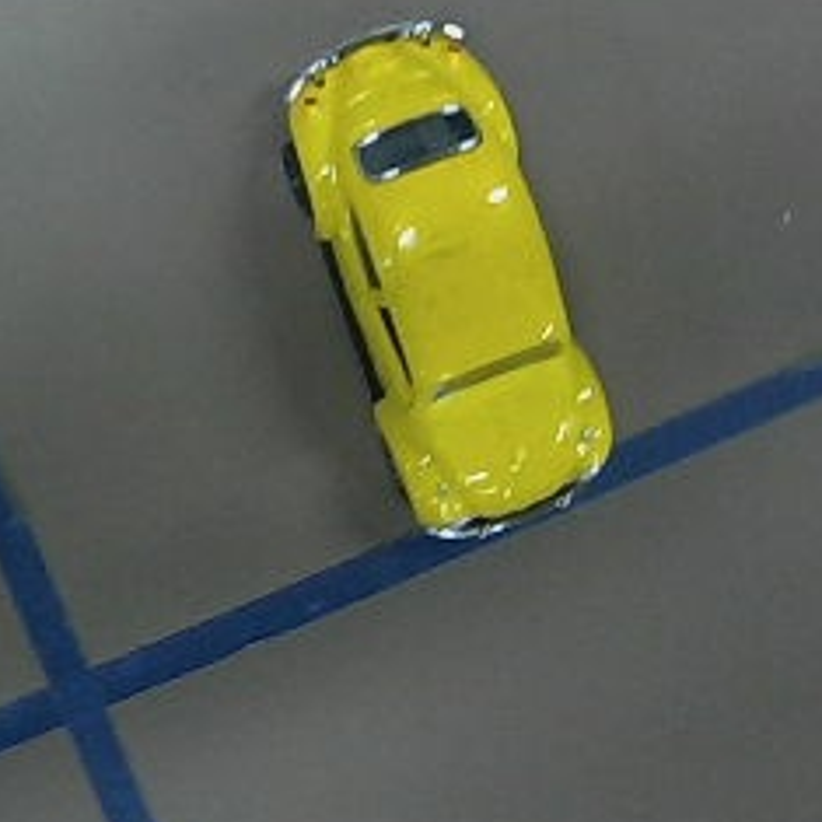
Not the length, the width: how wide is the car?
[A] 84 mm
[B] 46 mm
B

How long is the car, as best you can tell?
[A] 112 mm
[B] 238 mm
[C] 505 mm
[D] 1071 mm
A

